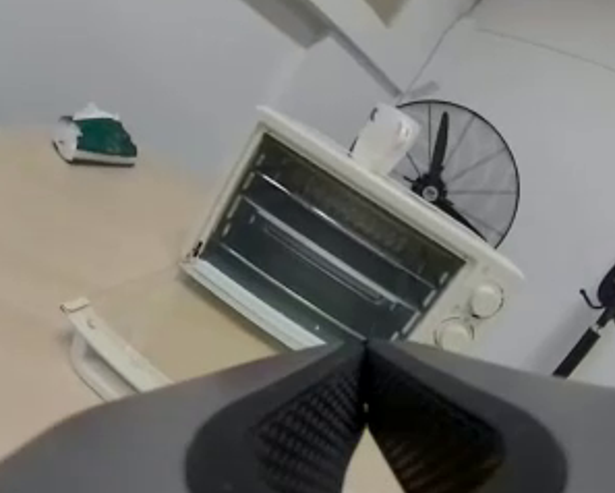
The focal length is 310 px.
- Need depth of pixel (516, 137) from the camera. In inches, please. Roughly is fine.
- about 51 in
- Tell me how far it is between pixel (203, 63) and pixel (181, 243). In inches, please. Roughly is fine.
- about 40 in
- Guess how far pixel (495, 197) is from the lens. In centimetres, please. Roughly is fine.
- about 112 cm
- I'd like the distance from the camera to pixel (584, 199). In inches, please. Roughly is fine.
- about 42 in
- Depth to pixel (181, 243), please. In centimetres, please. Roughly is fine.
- about 53 cm
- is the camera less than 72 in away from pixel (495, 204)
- yep
